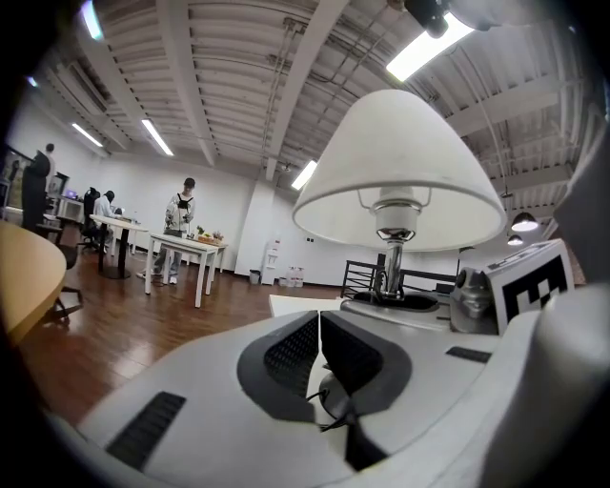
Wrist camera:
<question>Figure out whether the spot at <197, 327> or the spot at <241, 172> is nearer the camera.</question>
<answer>spot at <197, 327></answer>
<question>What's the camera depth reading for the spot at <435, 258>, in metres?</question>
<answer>4.48</answer>
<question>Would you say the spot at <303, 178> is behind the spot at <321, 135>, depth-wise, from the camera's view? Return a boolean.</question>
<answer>true</answer>
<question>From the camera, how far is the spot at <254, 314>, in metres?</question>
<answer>1.66</answer>
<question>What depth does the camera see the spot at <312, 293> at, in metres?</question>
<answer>3.27</answer>
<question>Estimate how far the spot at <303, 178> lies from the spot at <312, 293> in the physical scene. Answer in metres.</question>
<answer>2.53</answer>
